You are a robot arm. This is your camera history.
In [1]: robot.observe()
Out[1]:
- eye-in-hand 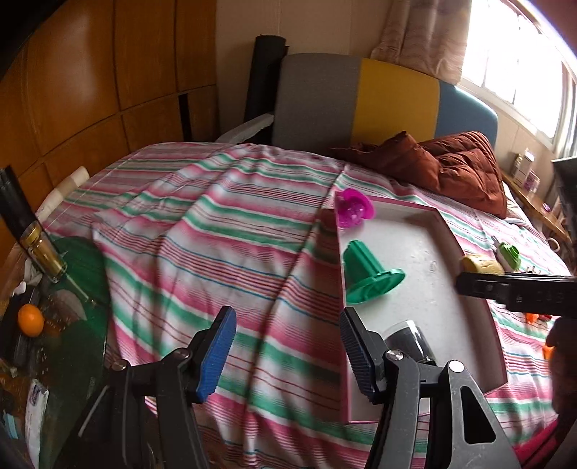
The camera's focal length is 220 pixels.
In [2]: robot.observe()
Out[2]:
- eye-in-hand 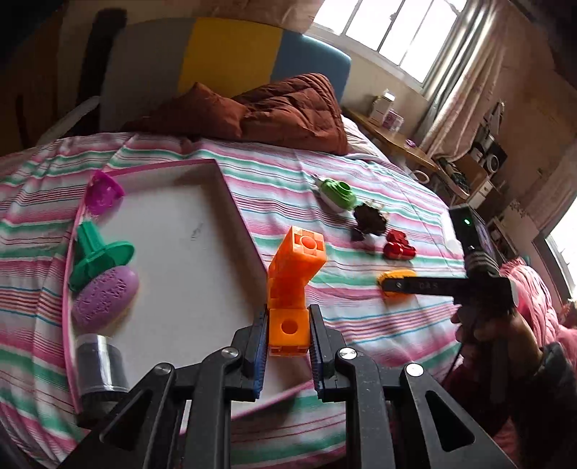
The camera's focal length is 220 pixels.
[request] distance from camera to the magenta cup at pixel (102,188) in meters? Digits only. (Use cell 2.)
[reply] 0.186
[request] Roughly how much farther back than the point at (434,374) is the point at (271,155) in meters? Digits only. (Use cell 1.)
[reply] 0.423
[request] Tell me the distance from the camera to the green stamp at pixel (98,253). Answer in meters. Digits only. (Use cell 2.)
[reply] 0.142
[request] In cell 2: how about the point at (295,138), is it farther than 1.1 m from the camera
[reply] no
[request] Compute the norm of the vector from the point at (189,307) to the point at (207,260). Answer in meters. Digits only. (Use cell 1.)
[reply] 0.069
